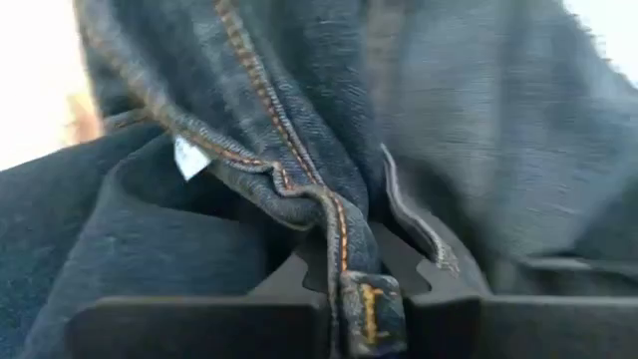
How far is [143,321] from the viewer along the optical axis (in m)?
0.036

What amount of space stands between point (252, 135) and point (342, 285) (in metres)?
0.054

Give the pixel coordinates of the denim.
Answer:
(298, 150)

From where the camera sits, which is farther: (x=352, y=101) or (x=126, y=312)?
(x=352, y=101)

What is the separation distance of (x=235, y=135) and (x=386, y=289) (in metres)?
0.063

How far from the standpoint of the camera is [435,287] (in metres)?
0.061

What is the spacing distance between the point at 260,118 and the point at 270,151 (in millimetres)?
11

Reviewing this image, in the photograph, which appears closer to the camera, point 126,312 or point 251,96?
point 126,312

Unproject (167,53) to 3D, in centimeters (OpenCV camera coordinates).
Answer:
(-4.8, -4.0, 10.3)

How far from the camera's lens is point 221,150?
0.309ft

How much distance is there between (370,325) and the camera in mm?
60

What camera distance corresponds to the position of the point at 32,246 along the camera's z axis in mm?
95

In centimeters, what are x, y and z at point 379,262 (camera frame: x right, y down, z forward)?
(1.4, 1.9, 7.5)

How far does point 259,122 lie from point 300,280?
53 millimetres

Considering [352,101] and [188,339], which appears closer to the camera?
[188,339]

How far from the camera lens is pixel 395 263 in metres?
0.071

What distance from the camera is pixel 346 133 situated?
0.342 feet

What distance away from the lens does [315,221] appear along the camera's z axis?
0.089 m
